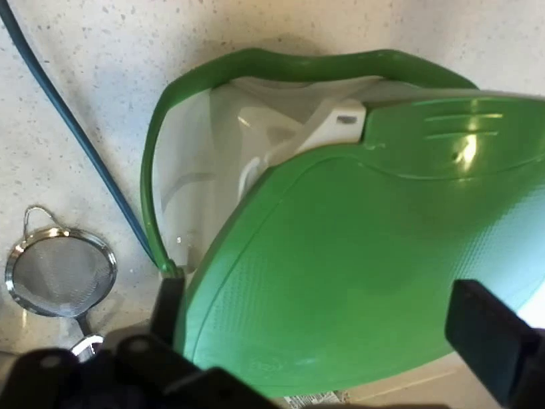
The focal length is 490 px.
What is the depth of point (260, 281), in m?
0.248
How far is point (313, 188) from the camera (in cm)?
22.1
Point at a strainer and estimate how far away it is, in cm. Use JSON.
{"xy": [60, 266], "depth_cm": 45.2}
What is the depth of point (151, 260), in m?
0.497
